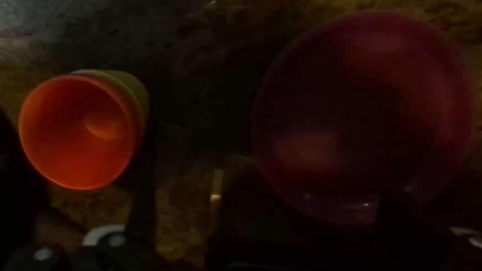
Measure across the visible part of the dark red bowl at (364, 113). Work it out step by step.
Physical size ≈ 18.9 cm
Opposite edges: (257, 162), (466, 70)
Size in the image = √((466 − 257)² + (162 − 70)²) = 228 px
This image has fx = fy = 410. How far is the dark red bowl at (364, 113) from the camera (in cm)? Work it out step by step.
Distance from the camera = focal length × physical size / size in the image = 410 × 18.9 / 228 = 34.0 cm
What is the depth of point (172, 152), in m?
0.40
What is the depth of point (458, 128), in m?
0.36
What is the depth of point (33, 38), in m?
0.38
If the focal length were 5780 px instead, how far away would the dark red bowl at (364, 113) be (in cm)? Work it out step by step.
Distance from the camera = focal length × physical size / size in the image = 5780 × 18.9 / 228 = 479.1 cm
